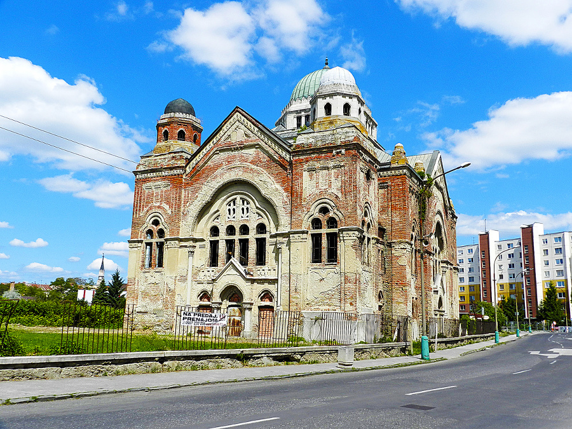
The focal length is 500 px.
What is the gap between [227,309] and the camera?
31.7 meters

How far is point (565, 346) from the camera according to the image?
3747 centimetres

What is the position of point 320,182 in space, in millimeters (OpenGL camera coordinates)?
(2092, 1958, -30078)

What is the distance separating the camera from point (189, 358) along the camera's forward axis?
16.2 m

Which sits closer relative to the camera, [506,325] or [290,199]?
[290,199]

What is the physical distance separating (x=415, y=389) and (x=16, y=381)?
10.0m

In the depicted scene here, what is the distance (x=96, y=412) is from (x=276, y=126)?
43062 mm

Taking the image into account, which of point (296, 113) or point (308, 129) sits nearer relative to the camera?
point (308, 129)

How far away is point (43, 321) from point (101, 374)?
81.1 ft

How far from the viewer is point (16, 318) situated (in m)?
34.4

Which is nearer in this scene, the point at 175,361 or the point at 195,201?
the point at 175,361

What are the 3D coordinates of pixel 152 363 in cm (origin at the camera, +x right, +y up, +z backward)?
(-407, -452, -1514)

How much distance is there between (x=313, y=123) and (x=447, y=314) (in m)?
19.9

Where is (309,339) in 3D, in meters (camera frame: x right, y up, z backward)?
(1.27, -6.80, -27.20)

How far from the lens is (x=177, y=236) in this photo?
3403cm

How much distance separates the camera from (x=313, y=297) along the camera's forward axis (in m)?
28.9

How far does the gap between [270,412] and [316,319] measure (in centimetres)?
1865

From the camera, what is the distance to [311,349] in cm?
2033

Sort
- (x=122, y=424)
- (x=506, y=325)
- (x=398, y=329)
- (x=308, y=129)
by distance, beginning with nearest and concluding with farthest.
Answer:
1. (x=122, y=424)
2. (x=398, y=329)
3. (x=308, y=129)
4. (x=506, y=325)

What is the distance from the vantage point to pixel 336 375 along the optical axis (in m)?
17.2

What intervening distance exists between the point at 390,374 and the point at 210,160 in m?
21.1

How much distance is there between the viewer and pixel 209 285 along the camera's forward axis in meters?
32.7

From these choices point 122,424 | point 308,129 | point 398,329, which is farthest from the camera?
point 308,129
